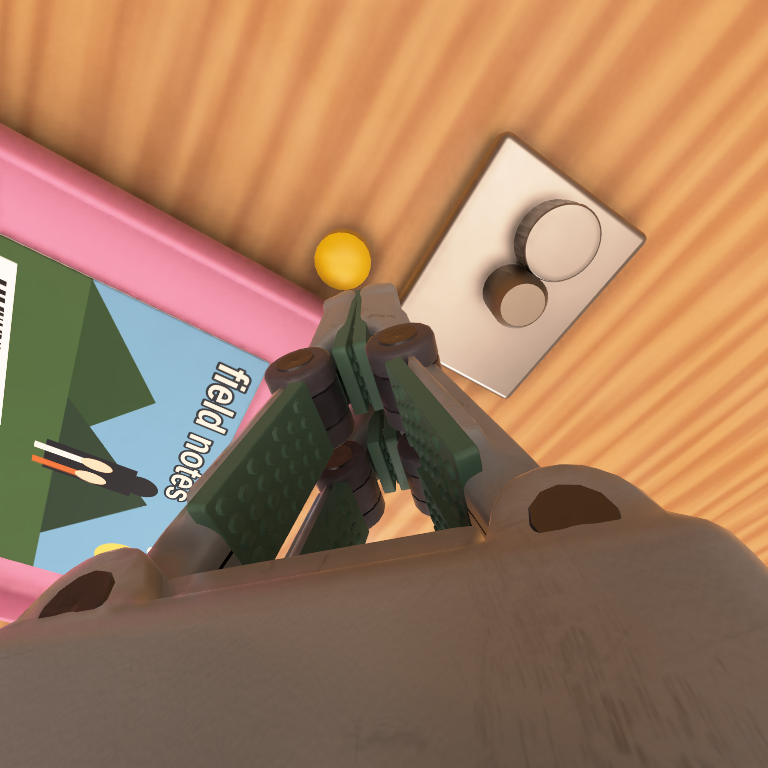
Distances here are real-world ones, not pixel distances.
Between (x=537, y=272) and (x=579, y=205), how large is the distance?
1.21 inches

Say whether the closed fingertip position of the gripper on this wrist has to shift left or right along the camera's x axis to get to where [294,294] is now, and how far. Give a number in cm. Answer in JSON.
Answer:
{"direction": "left", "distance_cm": 4.3}

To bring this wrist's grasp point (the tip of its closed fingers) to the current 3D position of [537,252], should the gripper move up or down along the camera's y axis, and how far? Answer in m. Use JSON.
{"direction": "up", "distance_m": 0.056}

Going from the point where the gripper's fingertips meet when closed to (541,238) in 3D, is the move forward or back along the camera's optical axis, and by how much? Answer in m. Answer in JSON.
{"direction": "forward", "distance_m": 0.041}

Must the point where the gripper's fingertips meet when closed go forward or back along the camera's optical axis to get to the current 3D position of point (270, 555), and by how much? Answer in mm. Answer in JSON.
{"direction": "back", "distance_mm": 62}

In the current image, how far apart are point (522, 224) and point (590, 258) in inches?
1.35

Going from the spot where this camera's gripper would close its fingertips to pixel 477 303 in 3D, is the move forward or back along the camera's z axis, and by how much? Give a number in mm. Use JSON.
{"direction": "forward", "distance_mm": 73}

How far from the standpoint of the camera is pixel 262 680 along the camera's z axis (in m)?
0.030

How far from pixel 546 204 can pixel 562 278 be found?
34mm

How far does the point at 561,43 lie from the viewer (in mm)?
160

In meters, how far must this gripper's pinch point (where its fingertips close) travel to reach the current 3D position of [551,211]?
0.108

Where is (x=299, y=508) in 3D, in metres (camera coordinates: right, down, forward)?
(-0.017, 0.024, 0.075)

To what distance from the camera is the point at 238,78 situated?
0.540ft

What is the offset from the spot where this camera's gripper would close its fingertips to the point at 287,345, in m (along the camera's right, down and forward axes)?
(-0.054, -0.019, 0.094)

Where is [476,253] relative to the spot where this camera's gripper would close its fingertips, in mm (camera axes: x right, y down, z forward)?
(47, -61, 60)

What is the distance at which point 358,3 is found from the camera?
0.502 ft

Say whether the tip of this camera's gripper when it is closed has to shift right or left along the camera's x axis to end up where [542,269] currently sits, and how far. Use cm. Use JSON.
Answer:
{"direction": "right", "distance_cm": 7.5}

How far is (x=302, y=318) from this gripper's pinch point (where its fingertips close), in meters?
0.102

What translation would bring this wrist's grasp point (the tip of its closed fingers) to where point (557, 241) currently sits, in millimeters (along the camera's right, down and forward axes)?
(79, -60, 42)

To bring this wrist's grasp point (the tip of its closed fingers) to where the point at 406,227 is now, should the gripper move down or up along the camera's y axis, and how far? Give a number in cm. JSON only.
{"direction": "up", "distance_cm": 7.6}
